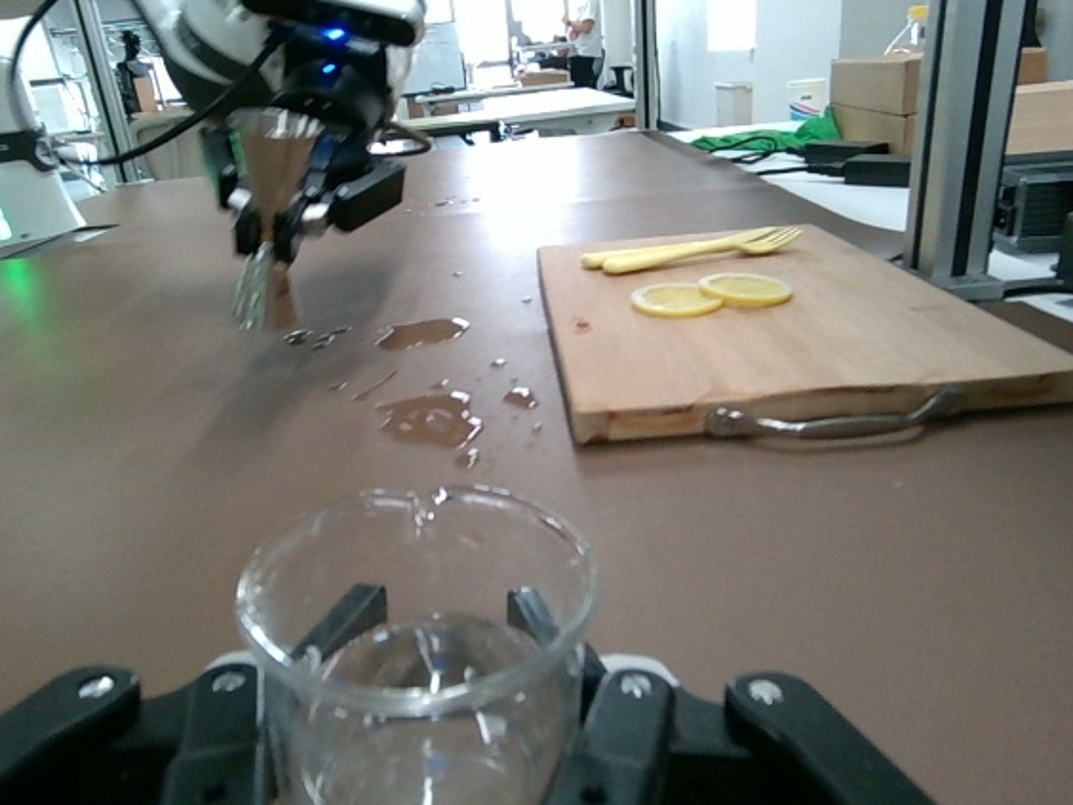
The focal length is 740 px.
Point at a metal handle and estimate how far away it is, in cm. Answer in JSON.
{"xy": [727, 423], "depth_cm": 33.4}
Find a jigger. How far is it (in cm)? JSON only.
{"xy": [278, 137], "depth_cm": 37.7}
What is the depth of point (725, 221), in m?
0.76
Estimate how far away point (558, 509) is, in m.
0.30
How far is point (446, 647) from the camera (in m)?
0.13
